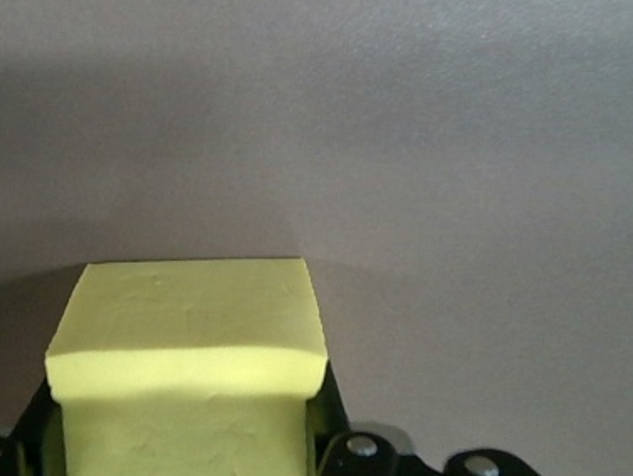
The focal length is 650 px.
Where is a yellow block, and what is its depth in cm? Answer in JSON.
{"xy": [187, 365], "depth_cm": 13.5}
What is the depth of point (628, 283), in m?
0.194
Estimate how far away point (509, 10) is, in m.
0.181
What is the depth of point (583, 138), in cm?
18.7
